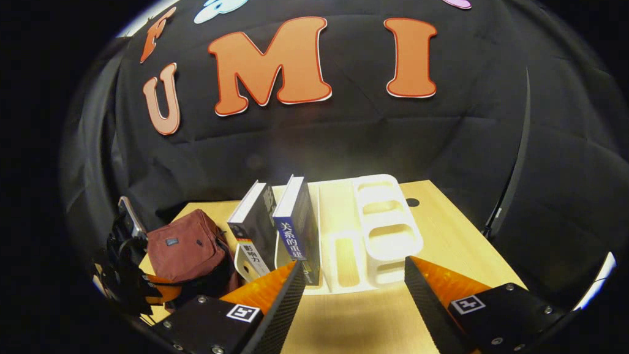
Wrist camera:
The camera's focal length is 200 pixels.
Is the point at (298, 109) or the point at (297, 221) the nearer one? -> point at (297, 221)
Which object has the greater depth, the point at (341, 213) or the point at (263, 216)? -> point at (341, 213)
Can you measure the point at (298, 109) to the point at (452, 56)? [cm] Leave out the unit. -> 51
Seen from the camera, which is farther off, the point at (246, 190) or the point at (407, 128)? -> point at (246, 190)
